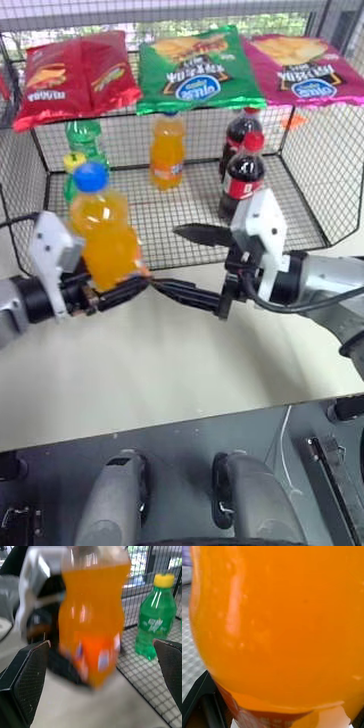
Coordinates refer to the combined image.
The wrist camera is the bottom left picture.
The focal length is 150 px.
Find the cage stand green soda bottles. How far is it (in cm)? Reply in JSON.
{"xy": [156, 618], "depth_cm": 25.1}
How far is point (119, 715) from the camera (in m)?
0.213
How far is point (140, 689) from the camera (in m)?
0.246
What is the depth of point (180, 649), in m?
0.075
